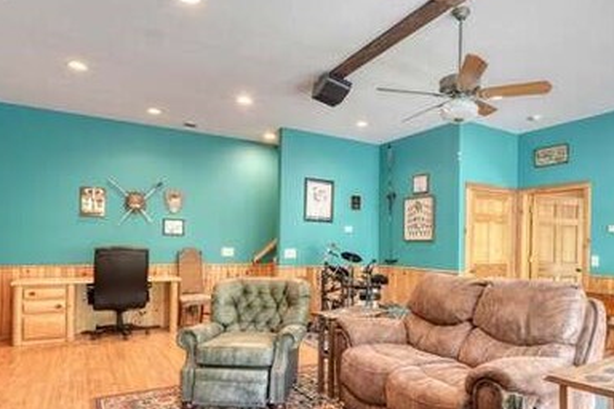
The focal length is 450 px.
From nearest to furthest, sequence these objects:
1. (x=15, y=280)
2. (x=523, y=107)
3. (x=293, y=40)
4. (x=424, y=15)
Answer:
(x=424, y=15) < (x=293, y=40) < (x=523, y=107) < (x=15, y=280)

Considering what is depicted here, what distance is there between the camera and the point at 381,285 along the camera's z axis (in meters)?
5.86

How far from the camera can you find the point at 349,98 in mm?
5033

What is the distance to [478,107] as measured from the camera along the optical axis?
3.47m

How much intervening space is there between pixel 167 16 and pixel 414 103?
2.69 metres

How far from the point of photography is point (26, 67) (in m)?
4.80

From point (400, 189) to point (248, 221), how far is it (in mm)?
2358

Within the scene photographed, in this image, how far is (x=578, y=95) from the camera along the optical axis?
4.45 meters

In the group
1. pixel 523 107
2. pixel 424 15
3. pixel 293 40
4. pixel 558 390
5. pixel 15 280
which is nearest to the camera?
pixel 558 390

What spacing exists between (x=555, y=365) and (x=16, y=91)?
234 inches

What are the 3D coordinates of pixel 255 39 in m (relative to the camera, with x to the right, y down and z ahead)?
(-0.37, -1.27, 3.76)

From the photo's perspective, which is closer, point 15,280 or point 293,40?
point 293,40

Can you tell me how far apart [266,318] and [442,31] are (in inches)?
104

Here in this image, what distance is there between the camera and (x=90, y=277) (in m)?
6.06

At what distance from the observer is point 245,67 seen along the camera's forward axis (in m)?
4.37

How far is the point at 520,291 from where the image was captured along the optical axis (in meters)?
2.60

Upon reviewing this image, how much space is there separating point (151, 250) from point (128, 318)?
0.96 metres

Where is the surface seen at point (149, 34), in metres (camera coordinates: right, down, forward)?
(-1.16, -1.28, 3.83)

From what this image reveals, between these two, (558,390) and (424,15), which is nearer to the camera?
(558,390)

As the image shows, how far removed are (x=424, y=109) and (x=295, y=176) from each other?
80.6 inches

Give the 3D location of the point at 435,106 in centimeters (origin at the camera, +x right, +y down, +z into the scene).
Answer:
(145, -108, 499)

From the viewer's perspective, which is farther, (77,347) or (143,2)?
(77,347)

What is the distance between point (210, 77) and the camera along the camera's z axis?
15.4ft
